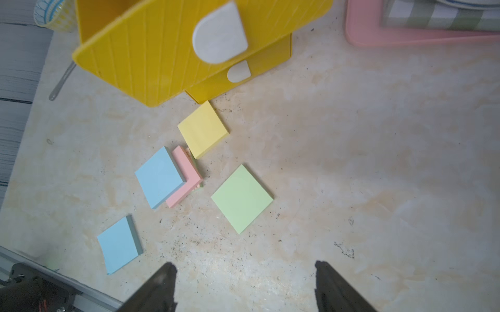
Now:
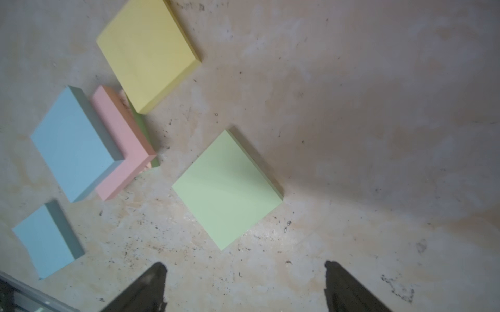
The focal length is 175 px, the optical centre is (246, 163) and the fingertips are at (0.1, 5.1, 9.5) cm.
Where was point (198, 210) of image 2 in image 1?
[225, 209]
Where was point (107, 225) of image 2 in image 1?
[163, 229]
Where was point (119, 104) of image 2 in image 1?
[186, 154]
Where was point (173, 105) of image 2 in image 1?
[213, 154]
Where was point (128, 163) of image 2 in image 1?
[188, 184]
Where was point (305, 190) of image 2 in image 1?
[285, 194]
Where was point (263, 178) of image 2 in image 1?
[262, 188]
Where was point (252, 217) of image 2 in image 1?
[256, 211]
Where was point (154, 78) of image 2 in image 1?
[206, 141]
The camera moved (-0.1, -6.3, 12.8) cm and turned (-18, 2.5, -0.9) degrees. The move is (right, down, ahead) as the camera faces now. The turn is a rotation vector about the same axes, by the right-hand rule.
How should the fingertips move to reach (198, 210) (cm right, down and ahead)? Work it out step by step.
Match in image 1: (225, 209)
Lens distortion: small
Corrected for the turn = (225, 209) rotated by (18, -2.5, 0.9) degrees = (218, 153)
Disparity in y = 153 − 210 = -57 px
Pixels from centre = 153 − 163 = -10 px
Depth = (focal length × move down − pixels from centre × move ahead) / disparity = (175 × (-6.3) − (-10) × 12.8) / (-57) = (-1102.5 − (-128)) / (-57) = -974.5 / (-57) = 17.1 cm
Right of the camera ≈ -4.7 cm
Down from the camera ≈ 4.3 cm
From the fingertips = (right, down, depth) − fingertips = (-4.7, 4.3, 17.1) − (0.1, 5.1, 9.5) = (-4.8, -0.8, 7.6) cm
Between the fingers? no
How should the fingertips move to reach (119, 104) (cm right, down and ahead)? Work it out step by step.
Match in image 1: (186, 154)
Lens distortion: small
Corrected for the turn = (186, 154) rotated by (18, -2.5, 0.9) degrees = (173, 94)
Disparity in x = 173 − 119 = 54 px
Pixels from centre = 173 − 246 = -73 px
Depth = (focal length × move right − pixels from centre × move ahead) / disparity = (175 × (-0.1) − (-73) × 12.8) / 54 = (-17.5 − (-934.4)) / 54 = 916.9 / 54 = 17.0 cm
Right of the camera ≈ -12.4 cm
Down from the camera ≈ -5.4 cm
From the fingertips = (right, down, depth) − fingertips = (-12.4, -5.4, 17.0) − (0.1, 5.1, 9.5) = (-12.5, -10.5, 7.5) cm
Between the fingers? no
